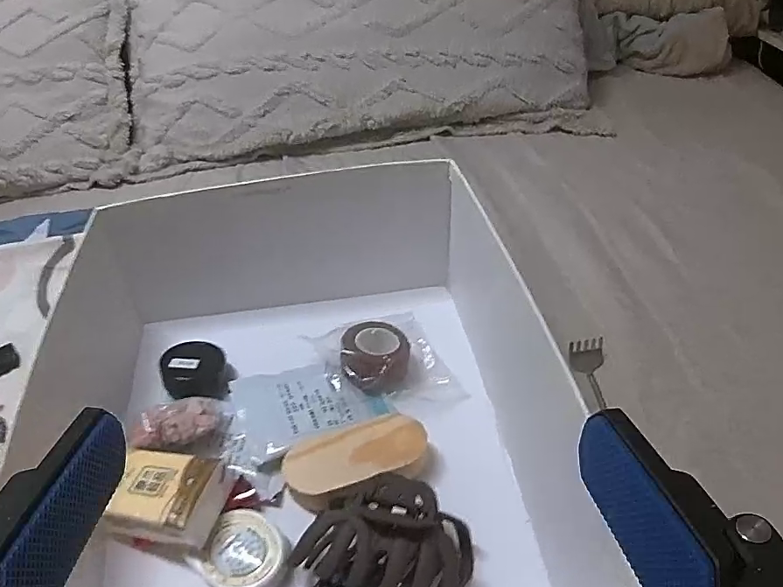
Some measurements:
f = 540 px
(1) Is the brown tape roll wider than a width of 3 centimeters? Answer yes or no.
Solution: yes
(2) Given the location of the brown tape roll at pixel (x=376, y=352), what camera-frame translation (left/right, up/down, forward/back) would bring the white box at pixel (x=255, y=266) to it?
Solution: 8.8 centimeters to the right, then 5.4 centimeters down, then 6.1 centimeters back
